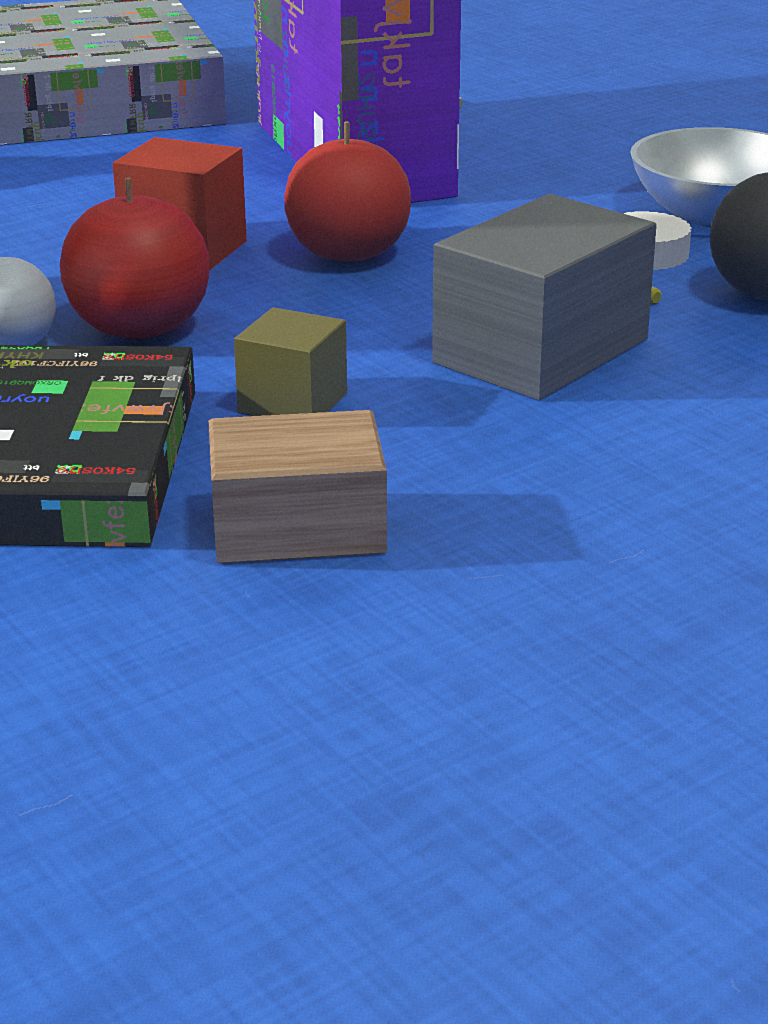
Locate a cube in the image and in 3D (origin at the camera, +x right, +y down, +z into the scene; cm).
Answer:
(290, 364), at (-3.6, -5.6, 66.0)

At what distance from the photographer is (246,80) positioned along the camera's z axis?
108.3 cm

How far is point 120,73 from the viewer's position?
3.189 ft

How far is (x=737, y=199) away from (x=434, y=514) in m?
0.238

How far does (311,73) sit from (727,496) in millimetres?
382

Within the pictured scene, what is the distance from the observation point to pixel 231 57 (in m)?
1.129

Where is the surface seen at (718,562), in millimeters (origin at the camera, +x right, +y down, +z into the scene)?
(113, 17, 582)

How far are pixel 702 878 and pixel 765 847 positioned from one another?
0.073ft

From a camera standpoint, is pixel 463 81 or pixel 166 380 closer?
pixel 166 380

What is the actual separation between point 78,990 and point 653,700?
0.193 metres

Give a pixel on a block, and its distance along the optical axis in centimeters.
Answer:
(298, 486), 57.0 centimeters

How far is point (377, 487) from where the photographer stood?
1.881 feet

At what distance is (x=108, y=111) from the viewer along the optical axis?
98.0 cm

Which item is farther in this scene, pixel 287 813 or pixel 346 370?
pixel 346 370

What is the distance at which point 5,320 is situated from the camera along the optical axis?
27.87 inches

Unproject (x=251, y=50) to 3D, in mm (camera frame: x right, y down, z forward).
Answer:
(-88, -306, 1144)

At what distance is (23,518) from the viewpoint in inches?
23.14

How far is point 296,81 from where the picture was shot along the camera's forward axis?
91.6 cm

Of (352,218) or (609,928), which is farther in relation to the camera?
(352,218)
